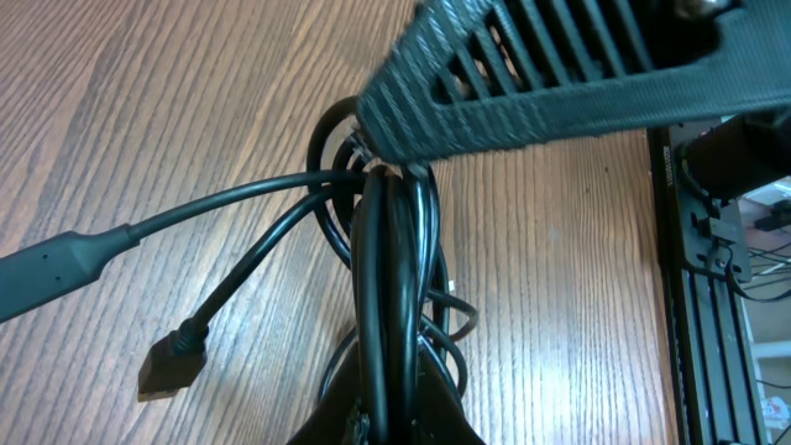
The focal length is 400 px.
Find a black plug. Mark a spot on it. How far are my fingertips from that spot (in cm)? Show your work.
Where the fingertips would meet: at (392, 365), depth ≈ 9.5 cm
Black plug: at (174, 362), depth ≈ 12.3 cm
Ahead = object depth − fingertip depth = 12.3 − 9.5 = 2.8 cm
Right of the fingertips ≈ -6.8 cm
Down from the fingertips ≈ 0.9 cm
Straight-line distance = √(ahead² + right² + down²) = √(2.8² + (-6.8)² + 0.9²) = 7.4 cm
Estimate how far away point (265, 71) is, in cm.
32.6
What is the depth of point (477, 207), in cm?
33.1
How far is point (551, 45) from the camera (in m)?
0.076
